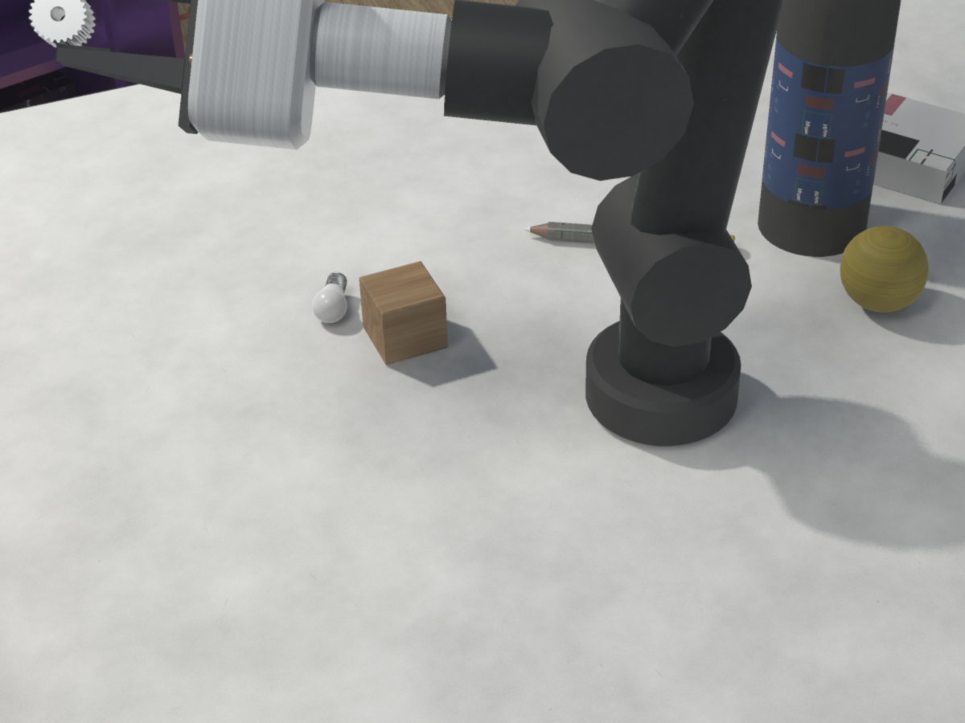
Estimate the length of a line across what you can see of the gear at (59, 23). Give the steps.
Actual span ≈ 3.0 cm
Endpoints: (30, 23), (94, 23)
Span in the image = 94 − 30 = 64 px
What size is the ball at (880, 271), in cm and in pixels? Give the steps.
Actual span ≈ 5.5 cm
Endpoints: (853, 299), (914, 238)
Span in the image = √((914 − 853)² + (299 − 238)²) = 86 px
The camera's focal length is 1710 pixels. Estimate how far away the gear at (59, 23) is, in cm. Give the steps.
Depth = focal length × actual span / span in the image = 1710 × 3.0 / 64 = 80.2 cm
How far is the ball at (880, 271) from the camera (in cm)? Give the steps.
Depth = focal length × actual span / span in the image = 1710 × 5.5 / 86 = 109.4 cm
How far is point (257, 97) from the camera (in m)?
0.786
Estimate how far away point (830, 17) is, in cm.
106.3
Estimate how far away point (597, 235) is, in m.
1.011
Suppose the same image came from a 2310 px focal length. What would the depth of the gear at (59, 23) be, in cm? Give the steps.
Depth = focal length × actual span / span in the image = 2310 × 3.0 / 64 = 108.3 cm
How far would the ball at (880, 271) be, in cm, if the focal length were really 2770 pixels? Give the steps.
Depth = focal length × actual span / span in the image = 2770 × 5.5 / 86 = 177.2 cm
